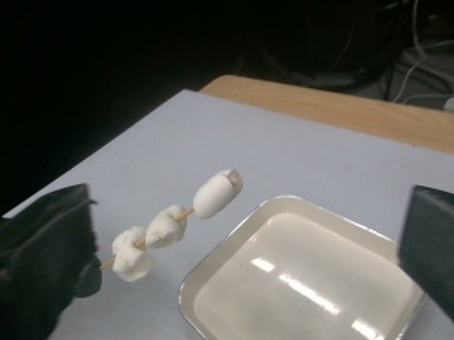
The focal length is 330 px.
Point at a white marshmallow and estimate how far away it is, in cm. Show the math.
Position in the image: (165, 231)
Opposite edges: (149, 226), (185, 226)
Span in pixels = 185 − 149 = 36 px
Physical span ≈ 2.0 cm
Depth = focal length × physical span / span in pixels = 330 × 2.0 / 36 = 18.3 cm
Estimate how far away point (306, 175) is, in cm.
35.6
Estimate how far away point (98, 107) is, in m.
1.02
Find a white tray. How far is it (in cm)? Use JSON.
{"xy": [300, 291], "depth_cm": 26.1}
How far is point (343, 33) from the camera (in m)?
1.37
